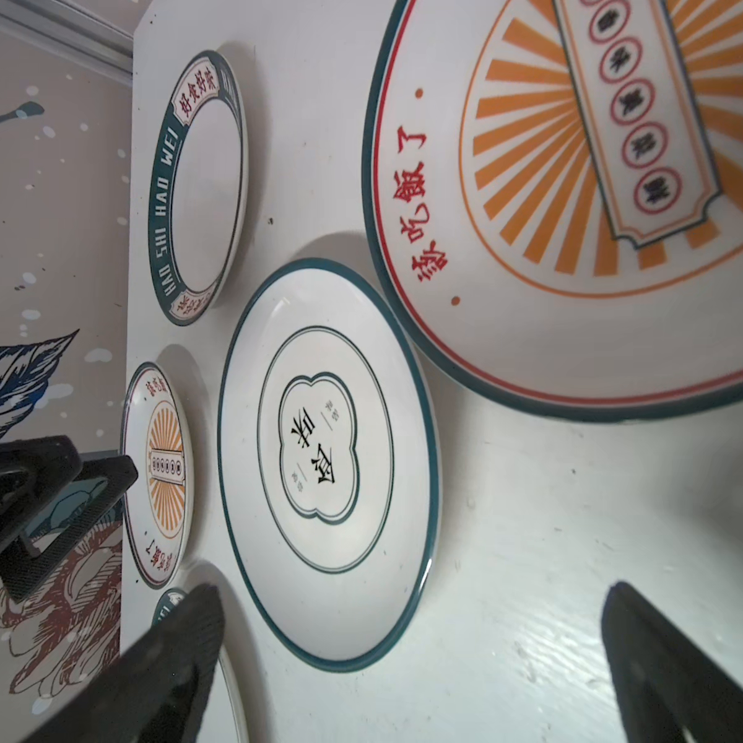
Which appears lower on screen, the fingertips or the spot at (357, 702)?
In the photo, the spot at (357, 702) appears lower than the fingertips.
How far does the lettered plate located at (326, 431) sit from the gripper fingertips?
The gap between the jaw tips and the lettered plate located at (326, 431) is about 13.1 cm.
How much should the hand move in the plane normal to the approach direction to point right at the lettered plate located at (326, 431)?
Aligning the claw with the lettered plate located at (326, 431) in the gripper frame takes 4.2 cm to the left and 3.9 cm down.
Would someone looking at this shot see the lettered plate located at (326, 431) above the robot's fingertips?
Yes.
